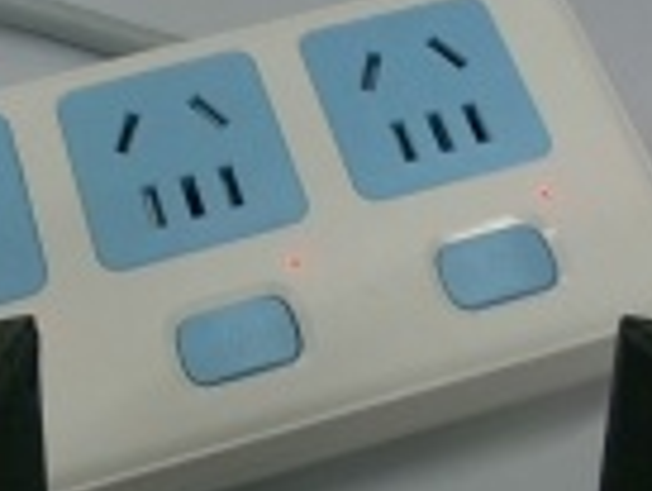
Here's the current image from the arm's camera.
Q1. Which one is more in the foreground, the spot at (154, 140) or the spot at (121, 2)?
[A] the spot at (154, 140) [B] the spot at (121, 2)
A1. A

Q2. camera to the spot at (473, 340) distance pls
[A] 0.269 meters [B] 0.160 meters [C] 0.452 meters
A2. B

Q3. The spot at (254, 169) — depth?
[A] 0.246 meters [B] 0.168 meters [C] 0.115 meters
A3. B

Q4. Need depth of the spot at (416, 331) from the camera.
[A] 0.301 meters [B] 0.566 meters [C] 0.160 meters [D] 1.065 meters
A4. C

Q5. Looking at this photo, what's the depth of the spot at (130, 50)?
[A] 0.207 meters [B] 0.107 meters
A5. A

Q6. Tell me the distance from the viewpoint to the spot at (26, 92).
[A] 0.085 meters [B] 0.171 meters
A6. B

